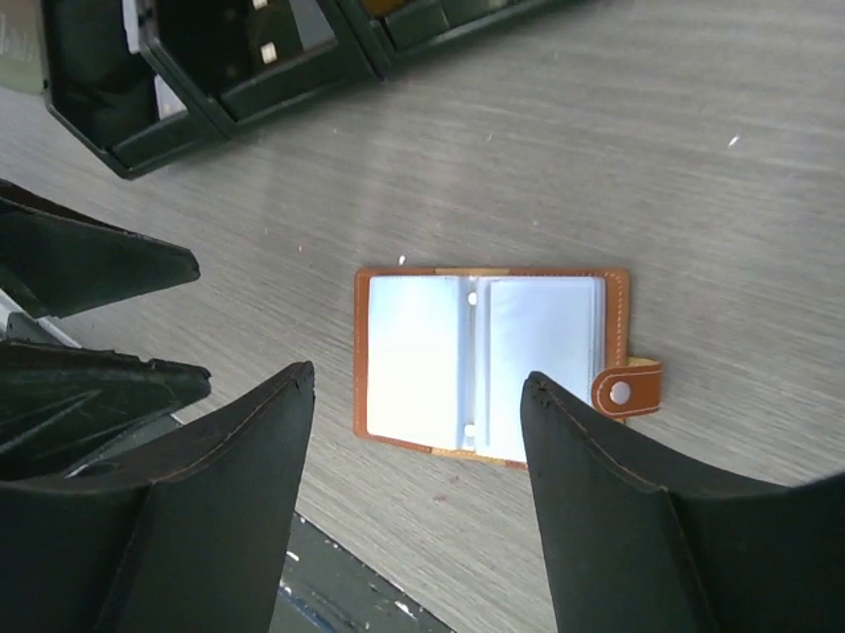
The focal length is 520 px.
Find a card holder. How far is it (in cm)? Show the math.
Pixel: (468, 319)
Edges: (506, 464), (508, 269)
Size in pixels = √((508 − 506)² + (464 − 269)²) = 195 px
Physical size ≈ 10.0 cm
Depth = focal length × physical size / size in pixels = 520 × 10.0 / 195 = 26.7 cm
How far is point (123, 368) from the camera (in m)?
0.17
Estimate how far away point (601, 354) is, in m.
0.24
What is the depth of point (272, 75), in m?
0.29
